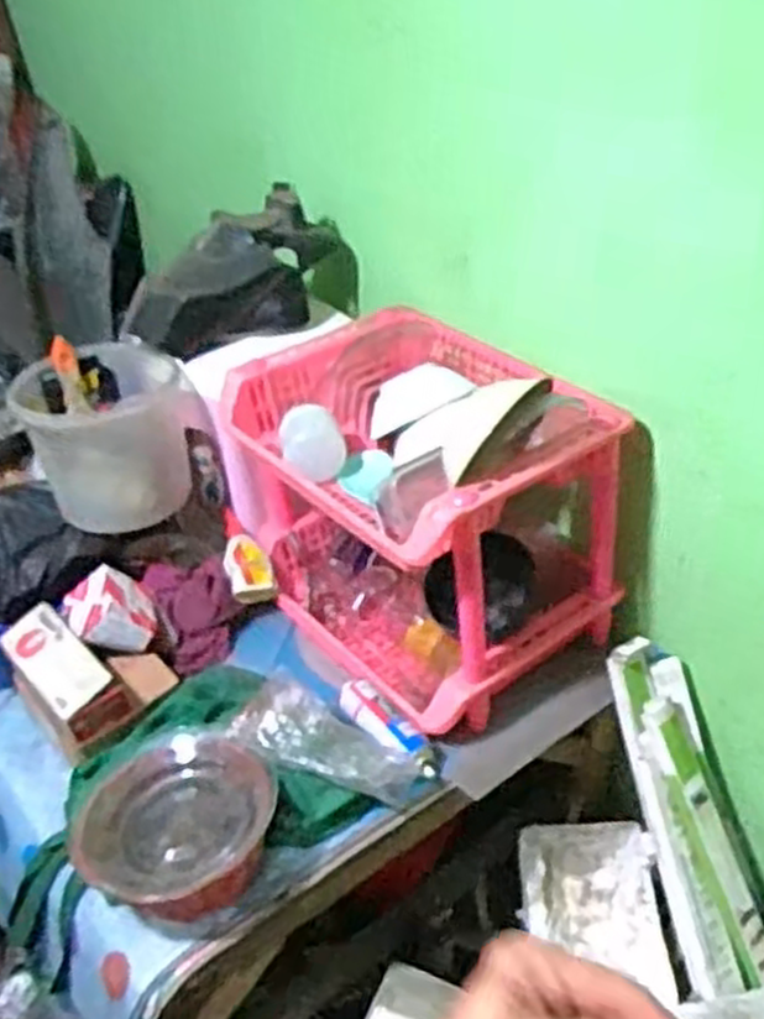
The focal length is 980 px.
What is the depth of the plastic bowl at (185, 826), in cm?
105.7
